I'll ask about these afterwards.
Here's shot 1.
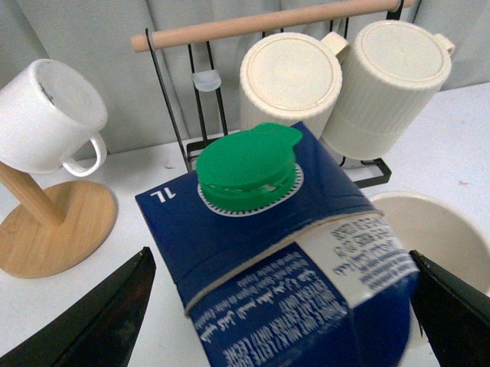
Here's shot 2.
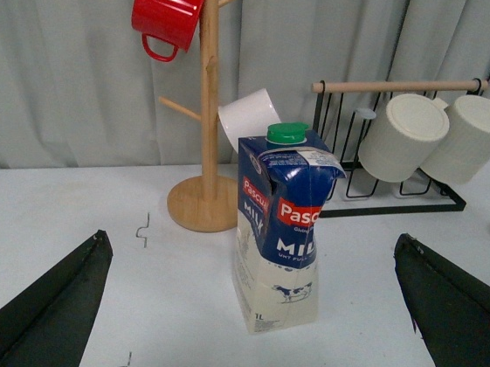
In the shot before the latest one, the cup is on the left.
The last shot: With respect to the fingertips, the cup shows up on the left side of the frame.
